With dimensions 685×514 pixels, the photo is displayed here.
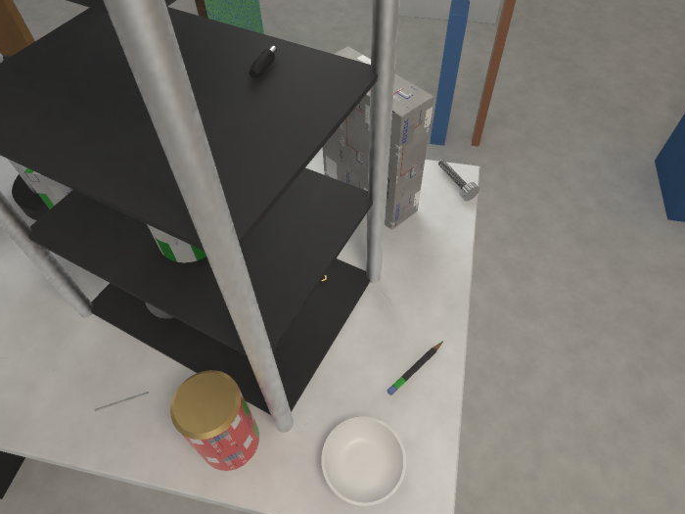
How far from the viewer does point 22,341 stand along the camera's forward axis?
0.647m

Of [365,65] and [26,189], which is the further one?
[26,189]

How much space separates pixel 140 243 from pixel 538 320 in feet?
4.609

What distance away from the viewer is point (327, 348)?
0.626m

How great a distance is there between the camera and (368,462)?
547 millimetres

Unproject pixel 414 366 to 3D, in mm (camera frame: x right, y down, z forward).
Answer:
(87, 132, 607)

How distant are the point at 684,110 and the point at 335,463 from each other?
7.974ft

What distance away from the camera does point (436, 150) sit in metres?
2.110

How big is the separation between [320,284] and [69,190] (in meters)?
0.330

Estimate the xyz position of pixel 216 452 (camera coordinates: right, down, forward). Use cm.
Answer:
(-12.2, 19.0, 49.0)

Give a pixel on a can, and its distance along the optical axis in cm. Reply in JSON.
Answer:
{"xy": [215, 419], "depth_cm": 45.9}

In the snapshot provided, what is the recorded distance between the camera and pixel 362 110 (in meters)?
0.624

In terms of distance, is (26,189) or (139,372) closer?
(139,372)

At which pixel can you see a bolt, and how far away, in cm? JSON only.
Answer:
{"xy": [466, 189], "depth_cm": 75.3}

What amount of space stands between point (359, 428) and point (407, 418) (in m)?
0.059

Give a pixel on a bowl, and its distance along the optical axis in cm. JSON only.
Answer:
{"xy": [363, 461], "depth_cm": 54.8}

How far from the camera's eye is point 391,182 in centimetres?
66.7

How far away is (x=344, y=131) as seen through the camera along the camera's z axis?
0.684m

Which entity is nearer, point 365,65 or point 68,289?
point 365,65

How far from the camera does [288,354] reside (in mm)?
622

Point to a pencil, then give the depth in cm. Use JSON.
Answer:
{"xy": [413, 369], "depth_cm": 60.5}
